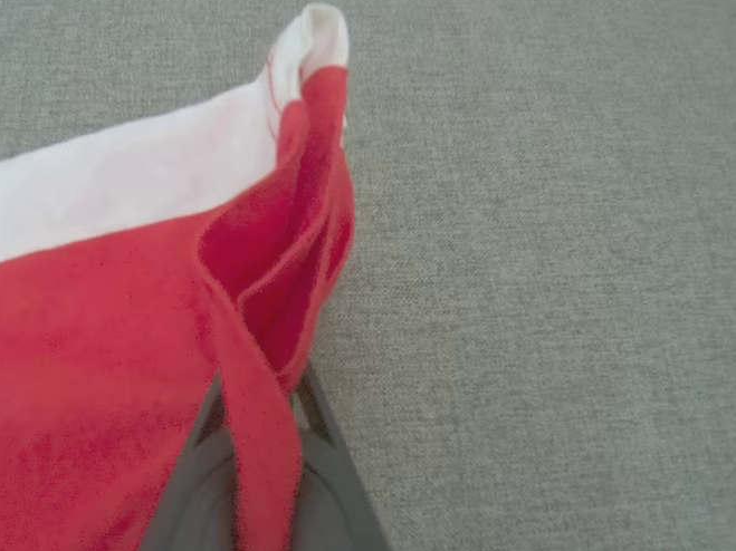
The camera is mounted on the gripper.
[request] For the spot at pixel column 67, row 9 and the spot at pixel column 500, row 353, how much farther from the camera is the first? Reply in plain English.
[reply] 3.5 centimeters farther.
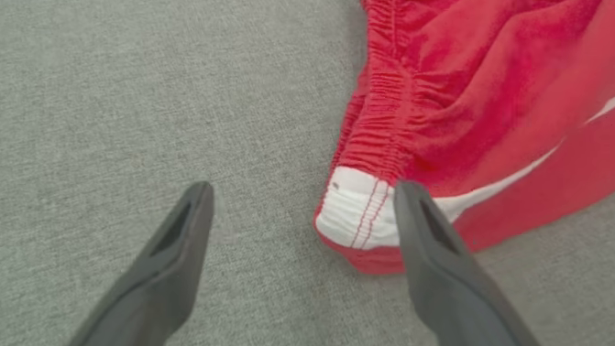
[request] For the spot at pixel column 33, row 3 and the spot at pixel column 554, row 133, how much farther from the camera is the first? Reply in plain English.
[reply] 7.8 centimeters farther.
